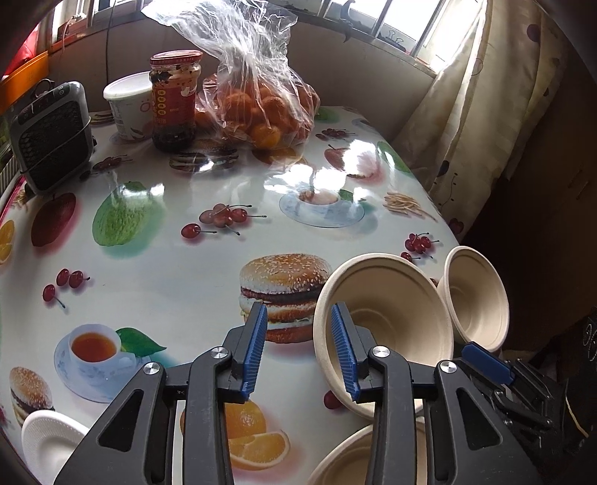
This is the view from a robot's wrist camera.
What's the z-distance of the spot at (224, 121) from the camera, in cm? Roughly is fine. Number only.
26
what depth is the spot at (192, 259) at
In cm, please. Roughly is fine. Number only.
19
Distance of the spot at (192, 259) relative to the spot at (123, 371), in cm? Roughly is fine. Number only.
12
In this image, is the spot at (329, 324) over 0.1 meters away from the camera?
yes
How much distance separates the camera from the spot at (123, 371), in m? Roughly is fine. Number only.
0.12
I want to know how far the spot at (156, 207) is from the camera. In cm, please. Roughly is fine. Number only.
20
